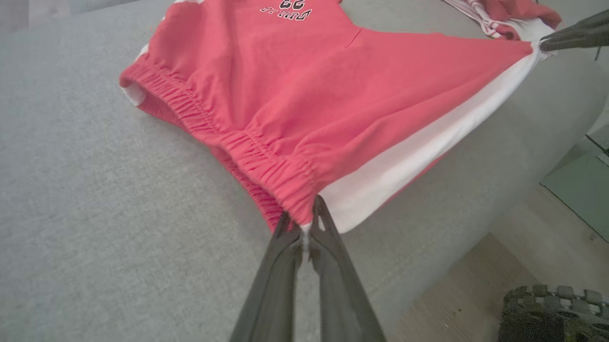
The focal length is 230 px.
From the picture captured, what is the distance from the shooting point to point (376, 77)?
20.6 cm

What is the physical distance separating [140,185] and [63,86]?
0.14 m

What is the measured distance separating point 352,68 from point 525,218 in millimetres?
761

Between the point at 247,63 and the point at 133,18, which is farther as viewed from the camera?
the point at 133,18

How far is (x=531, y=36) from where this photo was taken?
14.30 inches

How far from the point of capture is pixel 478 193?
8.90 inches

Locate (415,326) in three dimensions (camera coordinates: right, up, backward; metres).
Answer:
(0.228, -0.299, -0.471)

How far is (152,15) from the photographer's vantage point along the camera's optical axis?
10.80 inches

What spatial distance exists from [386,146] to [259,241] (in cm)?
10.7

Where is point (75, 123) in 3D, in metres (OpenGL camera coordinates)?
(-0.184, 0.047, -0.180)

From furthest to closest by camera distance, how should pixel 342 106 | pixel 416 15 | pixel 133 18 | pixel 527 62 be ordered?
1. pixel 416 15
2. pixel 133 18
3. pixel 527 62
4. pixel 342 106

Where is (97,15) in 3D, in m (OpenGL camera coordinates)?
(-0.259, 0.210, -0.275)

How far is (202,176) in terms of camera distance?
17.1 centimetres

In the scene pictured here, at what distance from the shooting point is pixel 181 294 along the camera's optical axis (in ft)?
0.46

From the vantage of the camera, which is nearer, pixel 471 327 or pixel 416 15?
pixel 416 15

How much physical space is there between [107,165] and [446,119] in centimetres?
25.4

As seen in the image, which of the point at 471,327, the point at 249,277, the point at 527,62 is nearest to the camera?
the point at 249,277

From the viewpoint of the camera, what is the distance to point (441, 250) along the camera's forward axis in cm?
20.5

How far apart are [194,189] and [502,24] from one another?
48.9 centimetres

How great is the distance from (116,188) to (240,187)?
0.09 metres

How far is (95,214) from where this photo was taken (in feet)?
0.49

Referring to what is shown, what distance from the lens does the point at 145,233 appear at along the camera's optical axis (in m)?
0.15

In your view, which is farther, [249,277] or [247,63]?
[247,63]
